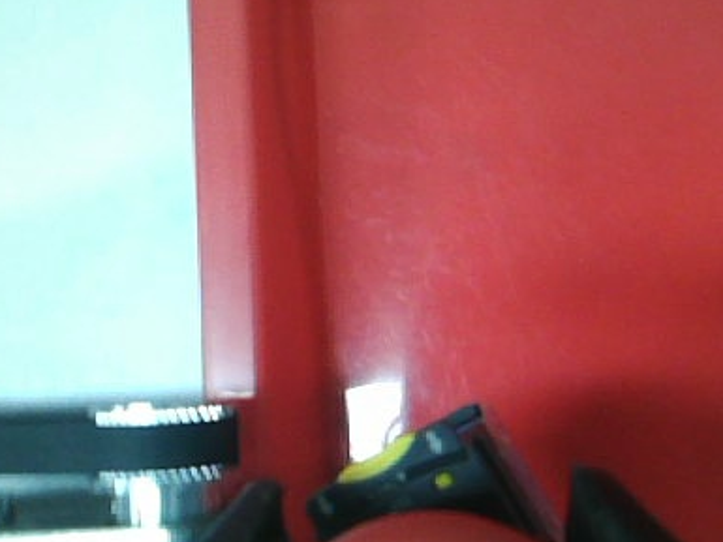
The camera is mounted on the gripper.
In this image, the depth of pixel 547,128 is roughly 23.5 cm.
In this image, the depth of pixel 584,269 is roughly 22.9 cm.
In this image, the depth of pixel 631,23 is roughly 23.5 cm.
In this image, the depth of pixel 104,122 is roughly 25.0 cm.
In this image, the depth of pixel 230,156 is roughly 21.1 cm.
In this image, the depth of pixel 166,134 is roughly 24.7 cm.
